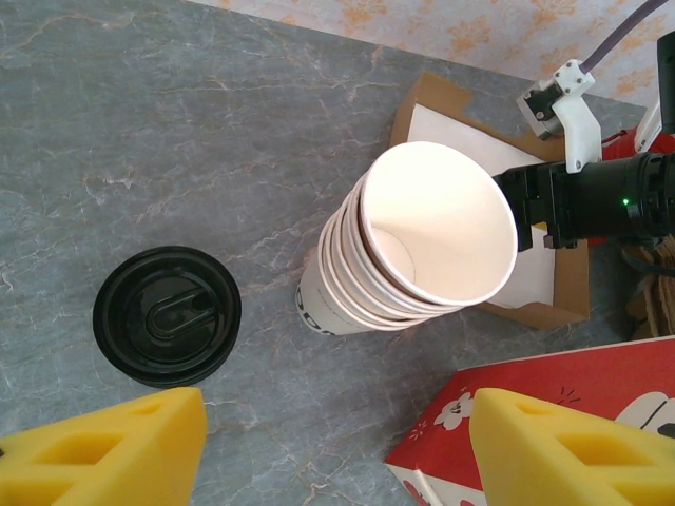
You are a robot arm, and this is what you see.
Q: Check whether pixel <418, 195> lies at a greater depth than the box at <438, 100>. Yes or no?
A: No
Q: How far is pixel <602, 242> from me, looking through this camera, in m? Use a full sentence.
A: The distance from the camera to pixel <602, 242> is 0.506 metres.
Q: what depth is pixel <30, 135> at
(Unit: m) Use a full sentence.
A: The distance between the lens and pixel <30, 135> is 0.327 metres.
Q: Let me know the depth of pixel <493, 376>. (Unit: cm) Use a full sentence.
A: From where the picture was taken, pixel <493, 376> is about 30.4 centimetres away.
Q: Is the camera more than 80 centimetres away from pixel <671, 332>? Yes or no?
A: No
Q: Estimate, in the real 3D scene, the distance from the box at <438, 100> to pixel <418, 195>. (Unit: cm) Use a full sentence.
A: The actual distance between the box at <438, 100> and pixel <418, 195> is close to 24.5 centimetres.
